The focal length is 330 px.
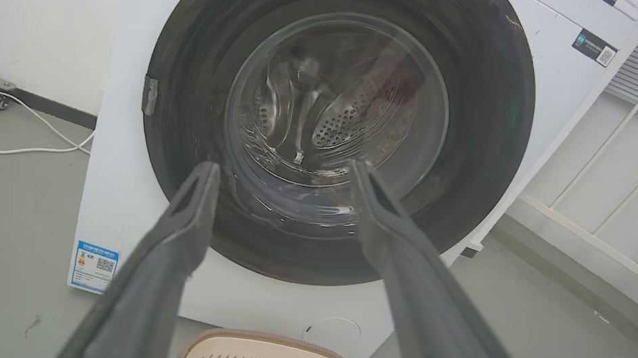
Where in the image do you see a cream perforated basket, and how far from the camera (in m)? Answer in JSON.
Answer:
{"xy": [265, 351], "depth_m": 0.559}

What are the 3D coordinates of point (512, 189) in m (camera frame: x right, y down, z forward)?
(0.300, 0.015, 0.544)

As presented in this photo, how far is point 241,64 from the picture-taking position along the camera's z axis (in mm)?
408

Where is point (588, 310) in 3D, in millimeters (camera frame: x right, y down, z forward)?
(1144, 557, 1509)

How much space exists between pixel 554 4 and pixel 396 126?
0.245 meters

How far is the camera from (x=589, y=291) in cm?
165.0

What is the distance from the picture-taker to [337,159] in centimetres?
54.6

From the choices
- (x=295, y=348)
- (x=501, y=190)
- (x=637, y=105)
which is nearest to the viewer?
(x=501, y=190)

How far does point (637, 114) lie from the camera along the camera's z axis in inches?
57.44

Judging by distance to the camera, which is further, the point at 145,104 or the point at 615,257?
the point at 615,257

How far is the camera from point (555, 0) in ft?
1.327

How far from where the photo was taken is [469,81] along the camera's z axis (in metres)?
0.416

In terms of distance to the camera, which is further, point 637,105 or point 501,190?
point 637,105

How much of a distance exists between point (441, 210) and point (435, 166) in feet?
0.214

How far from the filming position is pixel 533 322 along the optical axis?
1227 millimetres

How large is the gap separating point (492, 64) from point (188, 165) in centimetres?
39.7

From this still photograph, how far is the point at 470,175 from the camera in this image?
1.566 feet

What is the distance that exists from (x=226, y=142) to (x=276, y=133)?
0.080m

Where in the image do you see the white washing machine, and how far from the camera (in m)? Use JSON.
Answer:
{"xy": [129, 201], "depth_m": 0.492}
